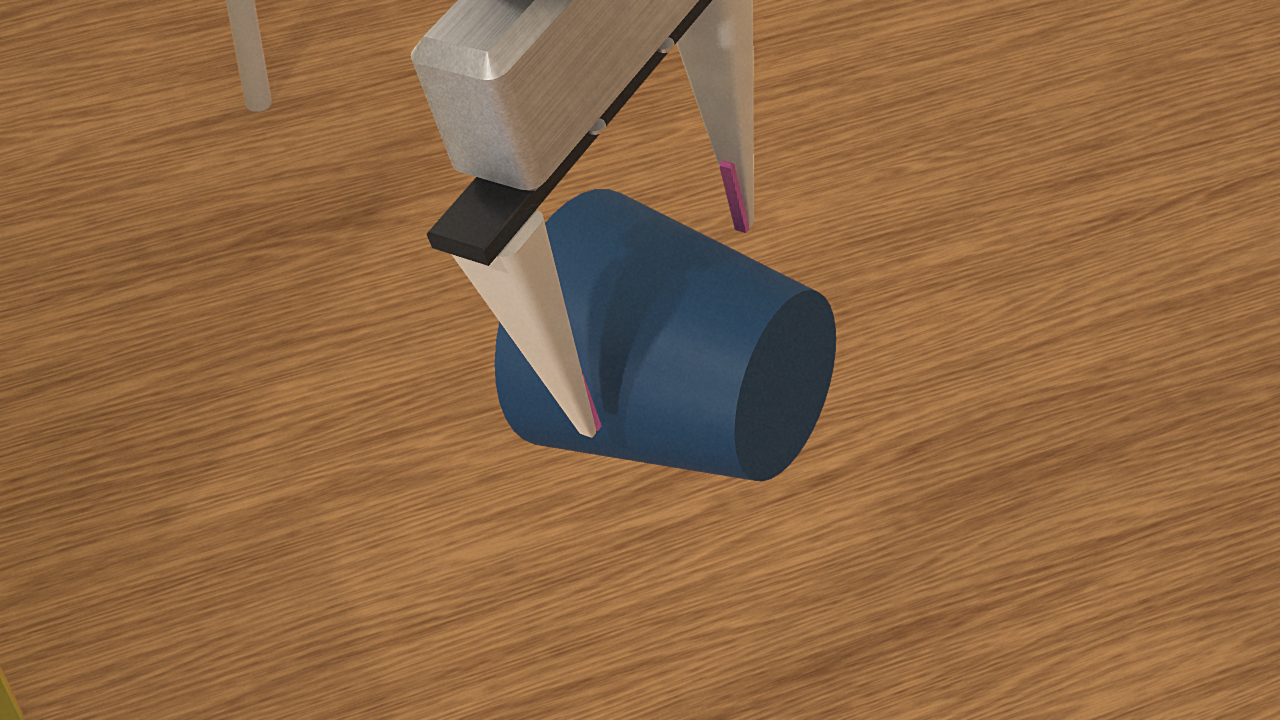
Could you work out the distance between the cup at x=675, y=346 and pixel x=190, y=464 (meters)? Number only. Answer: 1.22
distance camera pixel x=517, y=130
I need it in meters. Number only. Answer: 0.44
From where this photo was taken, how far away is pixel x=664, y=81 (meters)? Number only. Answer: 2.01
For this image, determine the depth of the cup at x=675, y=346. I need it in meters. Number only. Answer: 0.53
Guess how far pixel x=158, y=593 is from the lens. I need it in meters. Number only. Answer: 1.59
Please tell me the depth of pixel x=190, y=464 as seen from the camera. I need it in meters. Number only. Answer: 1.68
Give the depth of pixel x=167, y=163 relative to the camera. I need it in meters. Number only. Answer: 1.92
Give me the range from the camera to pixel x=997, y=702. I need it in meters. Number only. Answer: 1.55
